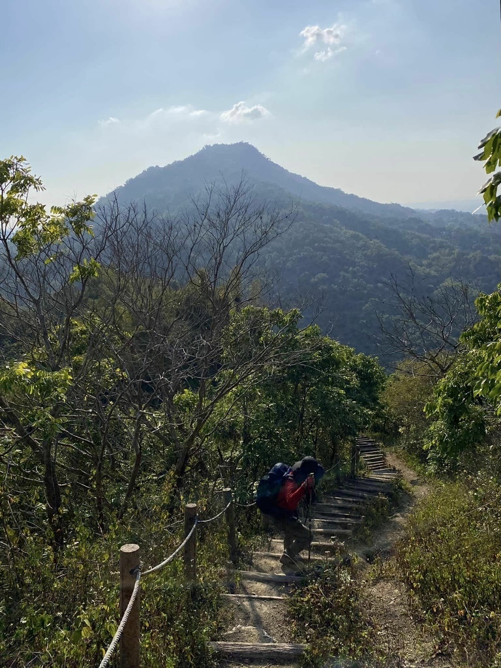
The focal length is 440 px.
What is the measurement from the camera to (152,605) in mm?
3453

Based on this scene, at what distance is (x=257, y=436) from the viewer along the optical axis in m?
8.29

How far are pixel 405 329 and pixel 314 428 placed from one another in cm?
730

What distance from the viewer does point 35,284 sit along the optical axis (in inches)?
256

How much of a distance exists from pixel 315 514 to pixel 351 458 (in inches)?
156

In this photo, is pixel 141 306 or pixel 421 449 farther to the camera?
pixel 421 449

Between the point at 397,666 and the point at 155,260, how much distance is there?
6.58m

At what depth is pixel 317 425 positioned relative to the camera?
1060 centimetres

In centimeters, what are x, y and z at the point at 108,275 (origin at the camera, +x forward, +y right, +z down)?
(739, -238, -98)

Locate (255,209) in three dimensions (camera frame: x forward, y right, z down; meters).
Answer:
(8.67, 0.10, -2.45)

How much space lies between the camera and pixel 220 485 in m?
7.55

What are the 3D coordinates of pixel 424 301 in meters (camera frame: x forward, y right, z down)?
(16.86, 6.67, -1.26)

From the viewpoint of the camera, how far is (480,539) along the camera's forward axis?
492cm

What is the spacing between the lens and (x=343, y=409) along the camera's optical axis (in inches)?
392

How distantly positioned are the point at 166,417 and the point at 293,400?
3894 mm

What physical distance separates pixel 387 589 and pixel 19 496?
166 inches

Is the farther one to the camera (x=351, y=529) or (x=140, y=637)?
(x=351, y=529)

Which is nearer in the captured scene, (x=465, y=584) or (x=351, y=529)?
(x=465, y=584)

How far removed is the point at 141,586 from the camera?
3.28 m

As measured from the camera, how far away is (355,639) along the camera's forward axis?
12.4ft

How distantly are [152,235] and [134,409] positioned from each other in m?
3.54

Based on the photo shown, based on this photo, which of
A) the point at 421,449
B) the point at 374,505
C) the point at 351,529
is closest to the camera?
the point at 351,529

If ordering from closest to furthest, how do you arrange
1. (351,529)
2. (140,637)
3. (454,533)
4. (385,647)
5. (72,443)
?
1. (140,637)
2. (385,647)
3. (454,533)
4. (72,443)
5. (351,529)
